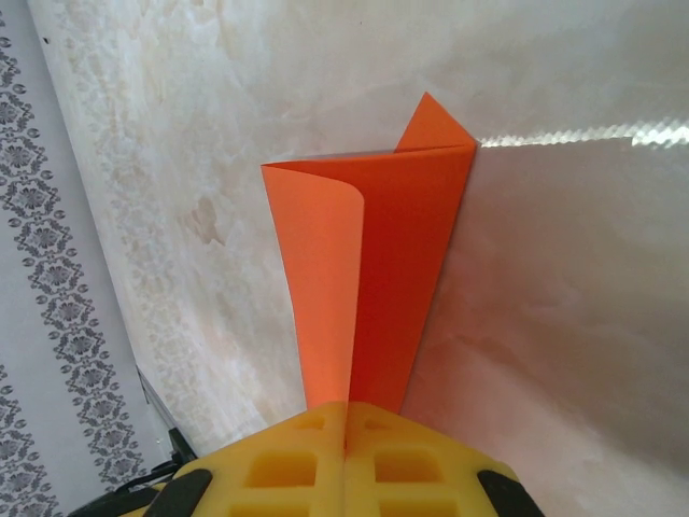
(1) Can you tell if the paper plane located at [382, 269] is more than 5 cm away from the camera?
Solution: Yep.
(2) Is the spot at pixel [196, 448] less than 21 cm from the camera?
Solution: Nope.
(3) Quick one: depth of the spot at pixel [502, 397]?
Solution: 10.3 cm.
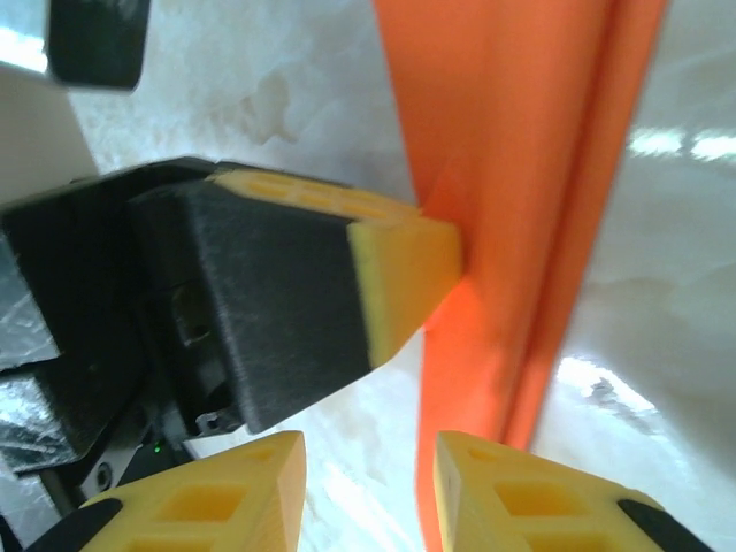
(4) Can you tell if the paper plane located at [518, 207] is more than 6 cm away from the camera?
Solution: Yep.
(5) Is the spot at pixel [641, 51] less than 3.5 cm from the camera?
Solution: Nope.
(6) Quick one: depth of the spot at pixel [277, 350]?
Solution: 9.1 cm.
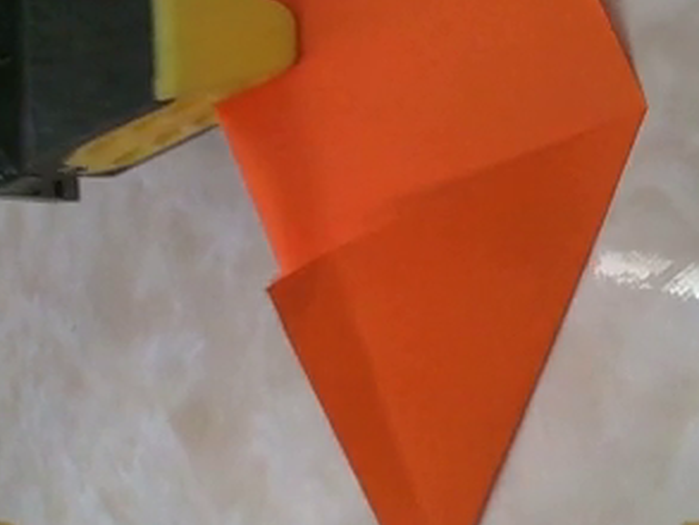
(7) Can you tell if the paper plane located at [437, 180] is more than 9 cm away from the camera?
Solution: Yep.
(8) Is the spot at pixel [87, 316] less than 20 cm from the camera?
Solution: Nope.
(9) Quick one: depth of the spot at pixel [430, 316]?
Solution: 21.3 cm.
